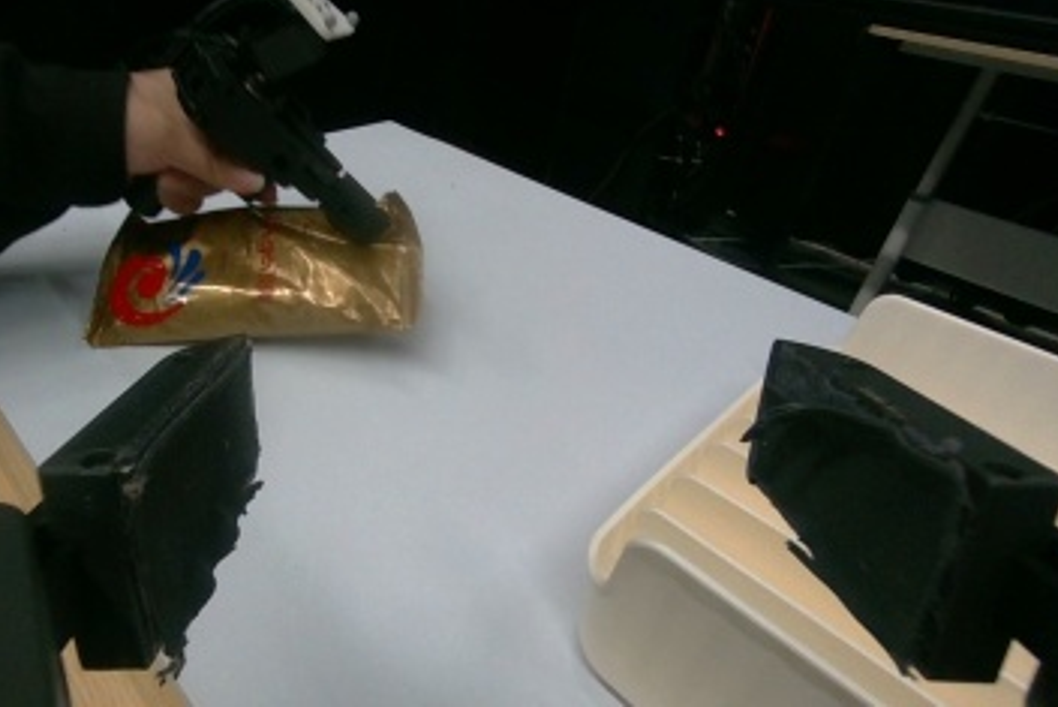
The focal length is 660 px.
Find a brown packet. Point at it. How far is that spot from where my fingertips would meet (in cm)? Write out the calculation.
Where the fingertips would meet: at (489, 383), depth ≈ 11.2 cm
Brown packet: at (232, 272), depth ≈ 37.8 cm
Forward = object depth - fingertip depth = 37.8 - 11.2 = 26.6 cm
Right of the fingertips ≈ -12.7 cm
Down from the fingertips ≈ -4.9 cm
Distance = sqrt(forward^2 + right^2 + down^2) = sqrt(26.6^2 + (-12.7)^2 + (-4.9)^2) = 29.9 cm
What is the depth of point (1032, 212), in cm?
147.7
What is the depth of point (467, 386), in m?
0.38
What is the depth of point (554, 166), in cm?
193.3
